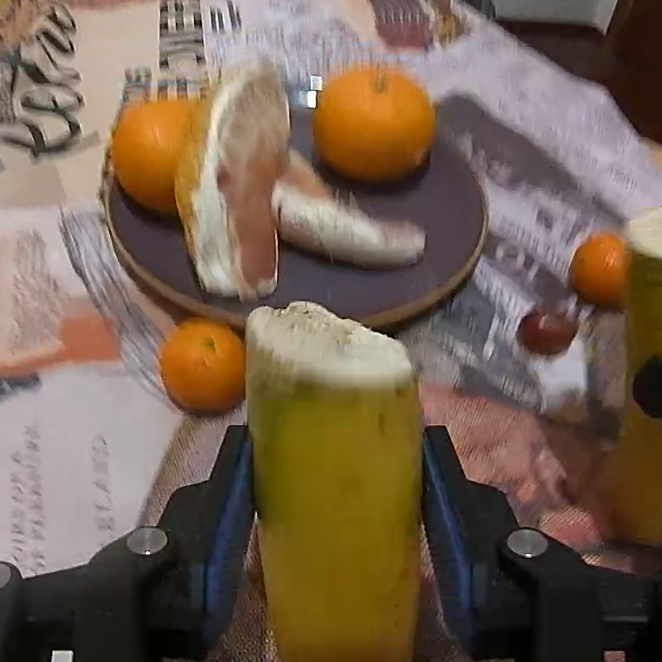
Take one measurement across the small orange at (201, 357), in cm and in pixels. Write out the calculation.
Real size ≈ 3.4 cm
Endpoints: (200, 411), (202, 319)
Size in pixels = √((202 - 200)² + (411 - 319)²) = 92 px
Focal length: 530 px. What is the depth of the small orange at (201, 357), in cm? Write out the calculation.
Distance = focal length · real size / size in pixels = 530 · 3.4 / 92 = 19.6 cm
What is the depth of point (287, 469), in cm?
9.7
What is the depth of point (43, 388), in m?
0.186
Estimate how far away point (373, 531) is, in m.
0.096
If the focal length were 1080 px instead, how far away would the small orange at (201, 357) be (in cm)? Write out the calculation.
Distance = focal length · real size / size in pixels = 1080 · 3.4 / 92 = 39.9 cm
